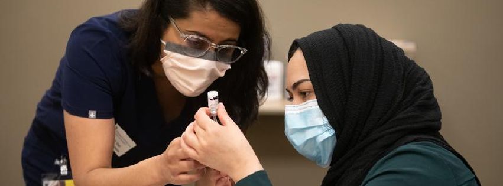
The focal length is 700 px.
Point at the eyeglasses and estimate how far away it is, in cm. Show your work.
Location: (206, 45)
Endpoints: (169, 20), (240, 57)
Apparent size = sqrt((240 - 169)**2 + (57 - 20)**2) = 80 px
Actual size ~ 14.7 cm
Distance = focal length * actual size / apparent size = 700 * 14.7 / 80 = 128.6 cm
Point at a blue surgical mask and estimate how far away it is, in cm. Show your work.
Location: (310, 131)
Endpoints: (294, 104), (328, 165)
Apparent size = sqrt((328 - 294)**2 + (165 - 104)**2) = 70 px
Actual size ~ 12.0 cm
Distance = focal length * actual size / apparent size = 700 * 12.0 / 70 = 120.0 cm
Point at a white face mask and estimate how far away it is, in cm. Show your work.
Location: (191, 72)
Endpoints: (162, 67), (223, 76)
Apparent size = sqrt((223 - 162)**2 + (76 - 67)**2) = 62 px
Actual size ~ 11.4 cm
Distance = focal length * actual size / apparent size = 700 * 11.4 / 62 = 128.7 cm
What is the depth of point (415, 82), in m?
1.152
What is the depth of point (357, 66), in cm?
117.0
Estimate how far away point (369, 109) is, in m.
1.155
